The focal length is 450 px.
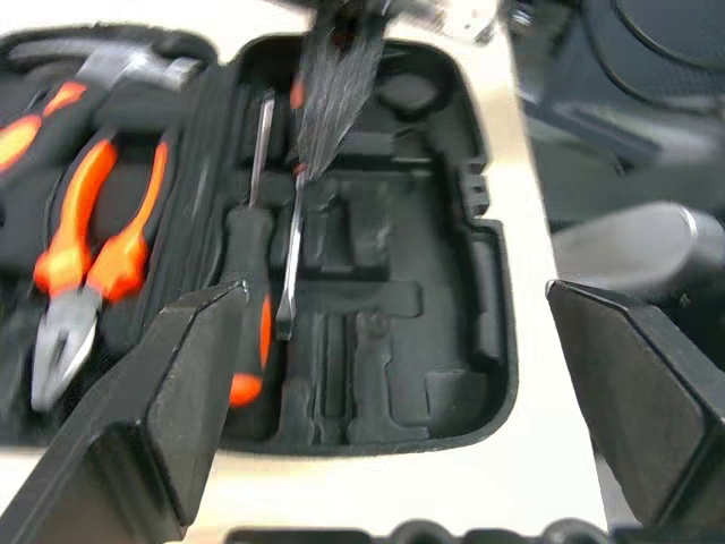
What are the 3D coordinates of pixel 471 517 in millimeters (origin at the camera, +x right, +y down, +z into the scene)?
(41, 92, 166)

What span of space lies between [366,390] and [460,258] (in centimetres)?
8.2

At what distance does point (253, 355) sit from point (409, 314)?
0.230ft

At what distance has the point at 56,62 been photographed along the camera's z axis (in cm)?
24.8

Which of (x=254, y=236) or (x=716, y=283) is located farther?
(x=716, y=283)

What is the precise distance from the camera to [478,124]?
24.4 centimetres

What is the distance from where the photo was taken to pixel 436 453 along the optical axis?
6.95 inches

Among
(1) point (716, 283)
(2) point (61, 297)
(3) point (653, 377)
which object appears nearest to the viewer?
(3) point (653, 377)

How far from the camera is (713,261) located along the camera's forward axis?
373 mm

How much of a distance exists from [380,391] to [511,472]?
0.207 ft

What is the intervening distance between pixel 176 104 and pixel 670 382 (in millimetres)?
255

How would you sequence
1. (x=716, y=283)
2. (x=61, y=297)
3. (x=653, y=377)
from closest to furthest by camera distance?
(x=653, y=377), (x=61, y=297), (x=716, y=283)

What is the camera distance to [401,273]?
21.2 cm

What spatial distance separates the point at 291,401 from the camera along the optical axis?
16.6cm

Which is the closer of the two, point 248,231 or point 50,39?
point 248,231

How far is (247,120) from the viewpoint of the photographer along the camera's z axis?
0.24 m

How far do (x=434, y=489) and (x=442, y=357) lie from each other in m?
0.05

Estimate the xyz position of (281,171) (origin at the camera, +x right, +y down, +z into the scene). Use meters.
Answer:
(-0.041, -0.052, 0.229)

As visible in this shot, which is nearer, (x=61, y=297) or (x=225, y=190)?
(x=61, y=297)

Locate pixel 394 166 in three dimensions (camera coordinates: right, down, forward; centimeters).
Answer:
(1.8, -5.8, 24.3)

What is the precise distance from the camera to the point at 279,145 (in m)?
0.24

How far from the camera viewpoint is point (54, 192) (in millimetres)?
201

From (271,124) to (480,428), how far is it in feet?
0.62
